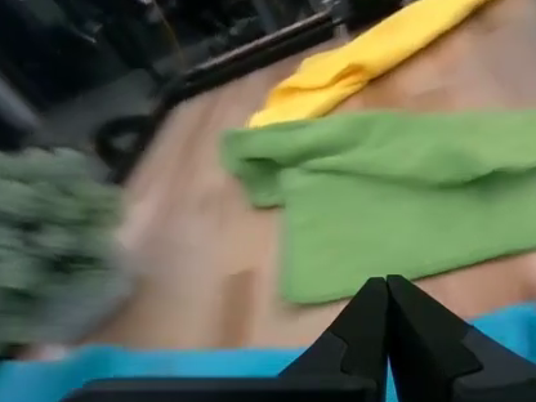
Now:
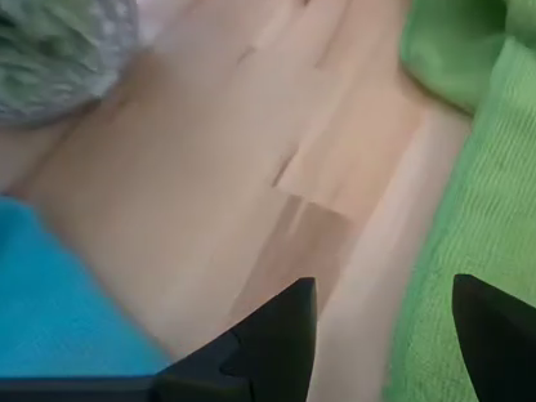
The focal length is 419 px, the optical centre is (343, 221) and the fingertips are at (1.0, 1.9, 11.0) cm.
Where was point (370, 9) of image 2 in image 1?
[232, 197]
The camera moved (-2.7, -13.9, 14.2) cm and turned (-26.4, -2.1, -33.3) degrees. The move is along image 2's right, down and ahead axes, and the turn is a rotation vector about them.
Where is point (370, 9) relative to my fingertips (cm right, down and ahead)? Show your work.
Same point in image 1: (232, 197)
Lens distortion: small
With the camera's turn undone = (232, 197) rotated by (26.4, 2.1, 33.3) degrees = (328, -72)
Shift in y = -72 − 9 = -81 px
Pixels from centre = -72 − 221 = -293 px
Depth = (focal length × move down − pixels from centre × move ahead) ÷ shift = (419 × (-13.9) − (-293) × 14.2) ÷ (-81) = (-5824.1 − (-4160.6)) ÷ (-81) = -1663.5 ÷ (-81) = 20.5 cm
Right of the camera = (x − centre x) × depth ÷ focal length = (370 − 343) × 20.5 ÷ 419 = 1.3 cm
Down from the camera = (y − centre y) × depth ÷ focal length = (9 − 221) × 20.5 ÷ 419 = -10.4 cm
Offset = (right, down, depth) − fingertips = (1.3, -10.4, 20.5) − (1.0, 1.9, 11.0) = (0.3, -12.3, 9.5) cm
Between the fingers? no
